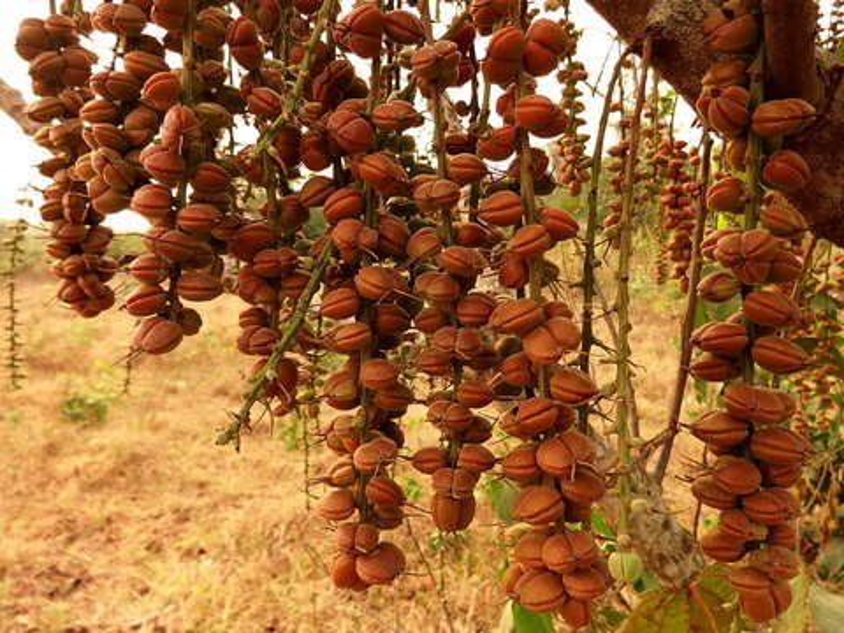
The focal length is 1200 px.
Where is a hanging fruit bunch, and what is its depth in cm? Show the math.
Position in the image: (64, 169)
Edge pixels: (53, 14), (92, 313)
Apparent size = √((92 − 53)² + (313 − 14)²) = 302 px
Physical size ≈ 14.3 cm
Distance = focal length × physical size ÷ apparent size = 1200 × 14.3 ÷ 302 = 56.8 cm
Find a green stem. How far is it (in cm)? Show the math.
Position in the image: (623, 301)
Edge pixels: (619, 533), (647, 37)
Apparent size = √((647 − 619)² + (533 − 37)²) = 497 px
Physical size ≈ 20.1 cm
Distance = focal length × physical size ÷ apparent size = 1200 × 20.1 ÷ 497 = 48.5 cm
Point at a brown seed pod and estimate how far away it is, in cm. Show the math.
Position in the image: (758, 403)
Edge pixels: (725, 396), (793, 412)
Apparent size = √((793 − 725)² + (412 − 396)²) = 70 px
Physical size ≈ 2.8 cm
Distance = focal length × physical size ÷ apparent size = 1200 × 2.8 ÷ 70 = 48.0 cm
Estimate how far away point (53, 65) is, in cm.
58.3
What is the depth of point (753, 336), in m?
0.490
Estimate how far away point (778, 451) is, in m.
0.469
